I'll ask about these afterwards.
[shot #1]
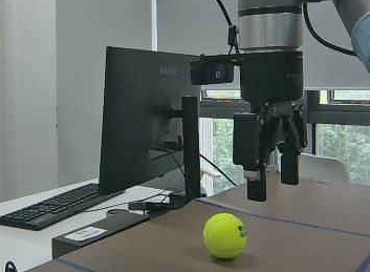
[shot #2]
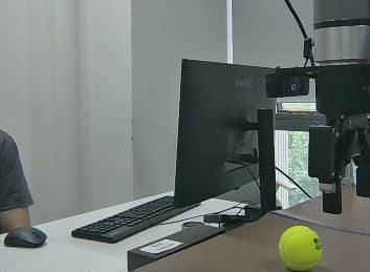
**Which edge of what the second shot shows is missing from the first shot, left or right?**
left

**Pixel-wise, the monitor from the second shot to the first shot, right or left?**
left

